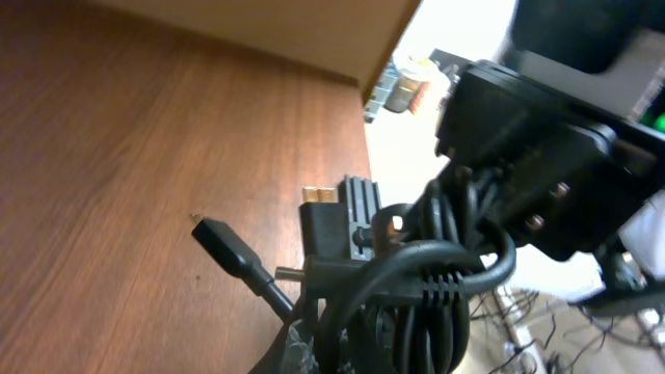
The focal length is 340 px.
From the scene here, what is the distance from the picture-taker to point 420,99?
2.436 meters

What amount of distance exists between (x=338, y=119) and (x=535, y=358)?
142.0 cm

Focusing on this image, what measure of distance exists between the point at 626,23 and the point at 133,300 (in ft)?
1.408

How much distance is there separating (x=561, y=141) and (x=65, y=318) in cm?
42.4

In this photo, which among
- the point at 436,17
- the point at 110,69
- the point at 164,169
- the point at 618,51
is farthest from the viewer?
the point at 436,17

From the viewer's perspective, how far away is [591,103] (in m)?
0.145

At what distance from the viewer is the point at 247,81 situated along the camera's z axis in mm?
666

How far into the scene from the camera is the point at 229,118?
58.0cm

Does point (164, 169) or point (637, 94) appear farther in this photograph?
point (164, 169)

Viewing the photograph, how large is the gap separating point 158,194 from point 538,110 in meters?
0.440

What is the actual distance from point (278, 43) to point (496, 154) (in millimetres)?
699

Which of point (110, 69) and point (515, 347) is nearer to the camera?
point (110, 69)

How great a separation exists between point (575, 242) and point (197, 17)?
774 mm

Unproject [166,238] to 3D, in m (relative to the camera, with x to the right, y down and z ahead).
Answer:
(-0.202, 0.062, 0.408)

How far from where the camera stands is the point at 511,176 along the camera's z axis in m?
0.137

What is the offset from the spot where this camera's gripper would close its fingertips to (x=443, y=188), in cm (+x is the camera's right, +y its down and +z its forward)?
(4.4, -3.3, 3.8)

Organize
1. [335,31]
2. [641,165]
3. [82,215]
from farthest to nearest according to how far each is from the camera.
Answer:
1. [335,31]
2. [82,215]
3. [641,165]

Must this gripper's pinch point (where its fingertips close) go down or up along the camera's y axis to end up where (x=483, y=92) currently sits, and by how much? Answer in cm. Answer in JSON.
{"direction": "up", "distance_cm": 7.7}

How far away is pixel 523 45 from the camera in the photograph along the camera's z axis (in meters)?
0.138

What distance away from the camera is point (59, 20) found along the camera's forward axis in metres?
0.601

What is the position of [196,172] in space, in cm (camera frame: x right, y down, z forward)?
(-19.6, -2.1, 48.5)

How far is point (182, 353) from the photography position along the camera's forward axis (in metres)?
0.337

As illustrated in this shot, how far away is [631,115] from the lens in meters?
0.139

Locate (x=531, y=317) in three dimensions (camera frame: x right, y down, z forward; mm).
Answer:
(868, 568, 1464)

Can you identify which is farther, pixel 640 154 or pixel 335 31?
pixel 335 31

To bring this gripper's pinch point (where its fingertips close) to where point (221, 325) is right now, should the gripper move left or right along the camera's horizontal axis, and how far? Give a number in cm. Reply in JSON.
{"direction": "left", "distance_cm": 12.0}

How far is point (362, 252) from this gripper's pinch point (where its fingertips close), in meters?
0.366
